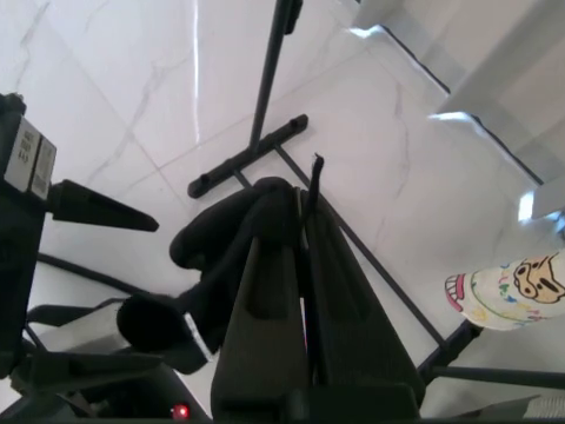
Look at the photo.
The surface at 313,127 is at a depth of 110.8 centimetres.
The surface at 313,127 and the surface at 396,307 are 54.0 centimetres apart.
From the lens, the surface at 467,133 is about 118.8 centimetres away.
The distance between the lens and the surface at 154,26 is 111.1 centimetres.
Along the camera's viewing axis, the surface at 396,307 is 98.2 centimetres out.
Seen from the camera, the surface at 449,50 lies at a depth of 113.7 centimetres.
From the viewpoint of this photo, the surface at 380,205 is 106.4 centimetres away.
